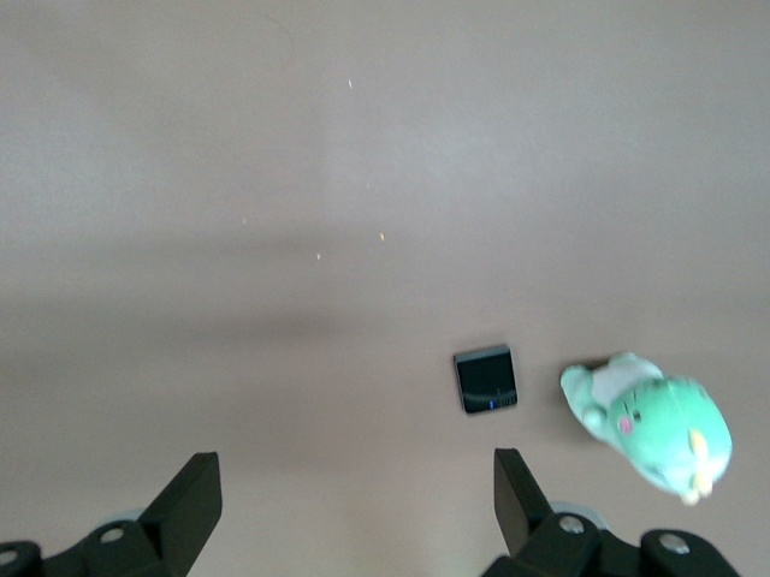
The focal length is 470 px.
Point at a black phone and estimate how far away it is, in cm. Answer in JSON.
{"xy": [485, 369], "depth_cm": 60.0}
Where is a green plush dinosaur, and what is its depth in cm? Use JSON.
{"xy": [662, 420], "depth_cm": 44.4}
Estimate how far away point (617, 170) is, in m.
0.554
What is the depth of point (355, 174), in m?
0.549
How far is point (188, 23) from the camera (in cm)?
51.0
